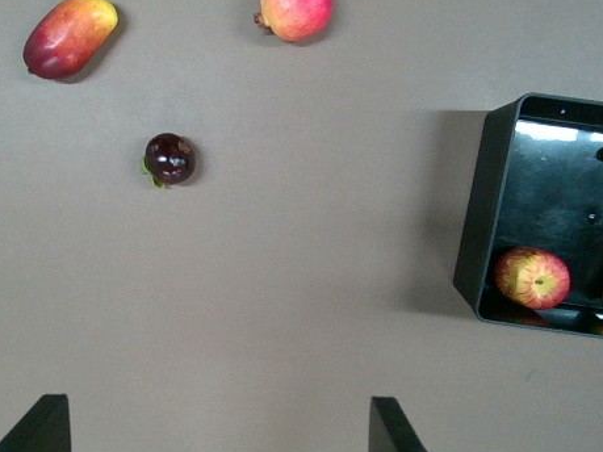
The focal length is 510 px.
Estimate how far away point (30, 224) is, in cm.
66.1
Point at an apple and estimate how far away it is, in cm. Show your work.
Pixel: (531, 276)
Opposite edges: (532, 247), (532, 308)
Apparent size = 308 - 247 = 61 px
Real size ≈ 6.9 cm
Distance from the camera = focal length × real size / apparent size = 510 × 6.9 / 61 = 57.7 cm
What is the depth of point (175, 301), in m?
0.67
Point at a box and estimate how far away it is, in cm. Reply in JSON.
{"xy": [545, 192], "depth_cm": 62.0}
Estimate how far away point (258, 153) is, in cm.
62.9
